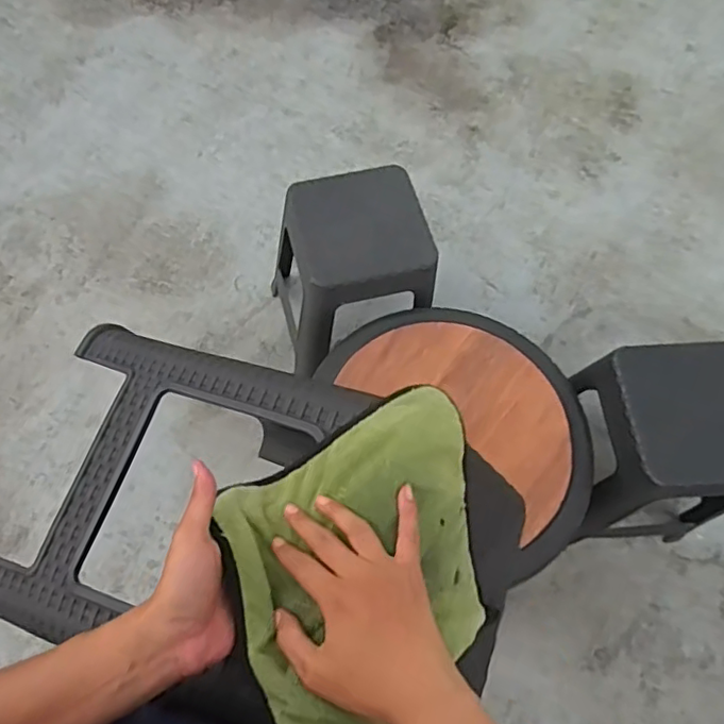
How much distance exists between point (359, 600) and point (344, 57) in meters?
2.116

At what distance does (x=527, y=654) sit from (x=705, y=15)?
89.76 inches

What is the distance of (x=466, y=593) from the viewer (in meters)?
0.574

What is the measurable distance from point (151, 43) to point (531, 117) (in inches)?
52.77

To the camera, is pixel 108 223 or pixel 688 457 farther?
pixel 108 223

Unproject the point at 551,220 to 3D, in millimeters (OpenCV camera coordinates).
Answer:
(556, -421, 1887)

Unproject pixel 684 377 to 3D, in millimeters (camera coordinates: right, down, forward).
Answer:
(598, 29, 1218)

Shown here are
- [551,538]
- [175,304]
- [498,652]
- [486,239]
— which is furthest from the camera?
[486,239]

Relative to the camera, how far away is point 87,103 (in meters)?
1.978

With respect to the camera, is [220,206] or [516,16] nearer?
[220,206]

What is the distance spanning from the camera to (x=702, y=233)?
1958mm

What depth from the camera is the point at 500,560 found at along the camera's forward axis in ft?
2.185

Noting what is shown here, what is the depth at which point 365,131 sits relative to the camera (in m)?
2.020

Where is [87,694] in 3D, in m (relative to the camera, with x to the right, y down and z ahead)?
(-0.179, 0.216, 0.389)

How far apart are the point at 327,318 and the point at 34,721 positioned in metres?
1.031

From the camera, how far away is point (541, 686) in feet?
4.676

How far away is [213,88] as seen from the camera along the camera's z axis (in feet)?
6.636

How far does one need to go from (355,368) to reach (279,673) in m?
0.821

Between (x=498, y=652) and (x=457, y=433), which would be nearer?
(x=457, y=433)

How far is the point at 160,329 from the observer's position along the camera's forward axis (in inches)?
63.95

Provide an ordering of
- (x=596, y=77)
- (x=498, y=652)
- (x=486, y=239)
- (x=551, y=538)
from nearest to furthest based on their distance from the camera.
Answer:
(x=551, y=538) < (x=498, y=652) < (x=486, y=239) < (x=596, y=77)

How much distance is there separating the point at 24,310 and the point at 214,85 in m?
0.987

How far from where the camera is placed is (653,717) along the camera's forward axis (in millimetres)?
1433
